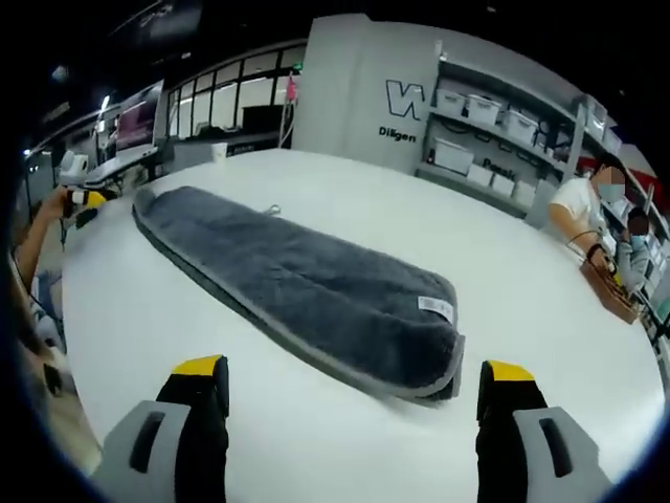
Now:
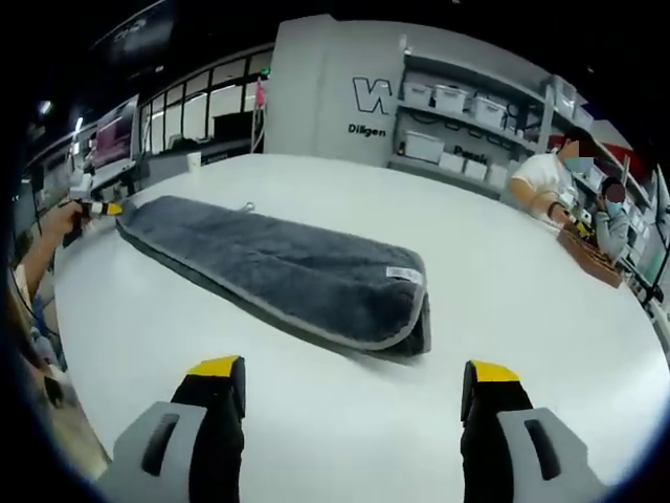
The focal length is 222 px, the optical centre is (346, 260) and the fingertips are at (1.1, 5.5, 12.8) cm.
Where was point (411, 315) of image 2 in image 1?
[448, 366]
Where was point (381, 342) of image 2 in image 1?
[413, 389]
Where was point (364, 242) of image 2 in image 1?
[396, 264]
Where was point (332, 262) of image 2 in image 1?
[361, 286]
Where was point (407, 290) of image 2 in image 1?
[447, 339]
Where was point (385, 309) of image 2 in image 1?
[418, 352]
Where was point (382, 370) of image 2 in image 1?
[406, 412]
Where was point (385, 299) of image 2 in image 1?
[419, 340]
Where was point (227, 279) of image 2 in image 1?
[247, 296]
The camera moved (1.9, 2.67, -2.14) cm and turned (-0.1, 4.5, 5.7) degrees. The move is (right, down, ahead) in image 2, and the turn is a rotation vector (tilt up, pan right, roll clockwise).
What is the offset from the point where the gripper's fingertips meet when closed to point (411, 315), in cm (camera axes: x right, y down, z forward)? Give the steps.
Same point in image 1: (448, 366)
Lens distortion: too large to triangulate
Estimated depth ≈ 15.6 cm
Right of the camera ≈ 4.8 cm
Down from the camera ≈ 4.0 cm
Offset = (right, down, depth) - fingertips = (4.8, 4.0, 15.6) - (1.1, 5.5, 12.8) = (3.7, -1.5, 2.8) cm
Is that point where the fingertips would close? no
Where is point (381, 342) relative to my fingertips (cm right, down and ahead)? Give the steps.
Same point in image 1: (413, 389)
Lens distortion: too large to triangulate
Estimated depth ≈ 16.6 cm
Right of the camera ≈ 2.8 cm
Down from the camera ≈ 6.4 cm
Offset = (right, down, depth) - fingertips = (2.8, 6.4, 16.6) - (1.1, 5.5, 12.8) = (1.7, 0.9, 3.8) cm
Is that point where the fingertips would close? no
